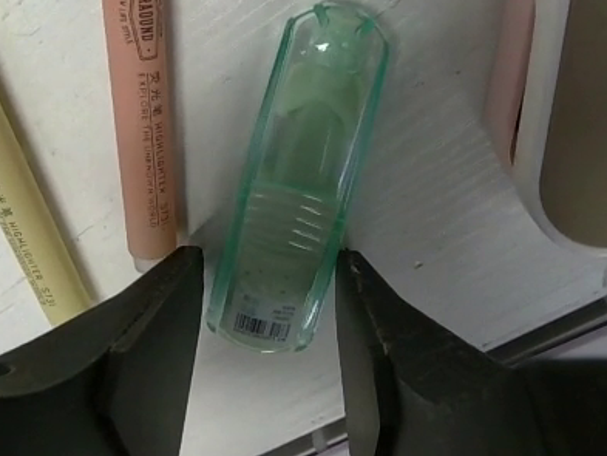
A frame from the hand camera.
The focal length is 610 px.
more remote of the point at [64, 30] and the point at [45, 234]	The point at [45, 234].
depth to the point at [181, 385]	5.0 inches.
deeper of the point at [549, 226] and the point at [192, 402]	The point at [192, 402].
camera-to-point at [376, 305] distance	4.1 inches.
the point at [294, 20] depth estimate	4.6 inches.
the point at [45, 234] to the point at [181, 385] straight line	1.9 inches.
